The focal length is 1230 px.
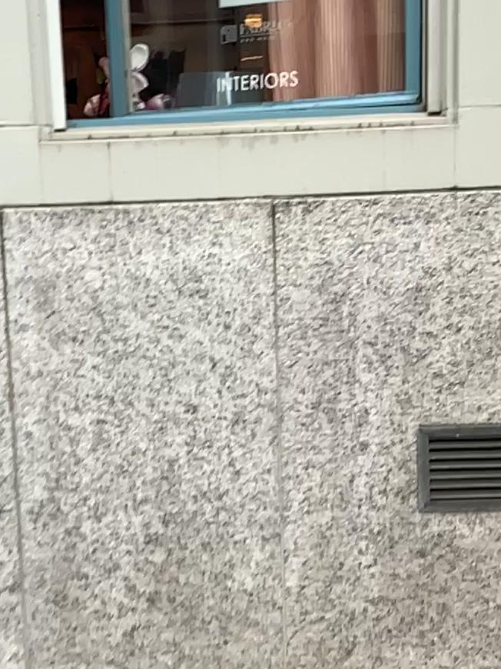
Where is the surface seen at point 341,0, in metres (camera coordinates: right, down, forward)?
(0.23, -0.86, 3.21)

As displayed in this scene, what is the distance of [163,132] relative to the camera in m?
2.81

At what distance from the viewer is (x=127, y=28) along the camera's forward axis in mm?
3347

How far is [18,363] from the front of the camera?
112 inches

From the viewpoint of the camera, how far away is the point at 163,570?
9.50ft

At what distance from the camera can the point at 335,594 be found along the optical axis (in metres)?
2.90

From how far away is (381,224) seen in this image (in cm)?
280

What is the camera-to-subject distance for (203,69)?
3.51 metres

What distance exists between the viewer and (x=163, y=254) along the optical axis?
111 inches

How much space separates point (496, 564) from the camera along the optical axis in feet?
9.44

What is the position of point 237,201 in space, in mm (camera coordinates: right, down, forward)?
(-29, -300, 2806)

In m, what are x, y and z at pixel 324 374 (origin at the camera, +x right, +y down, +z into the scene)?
(0.17, 0.09, 2.84)
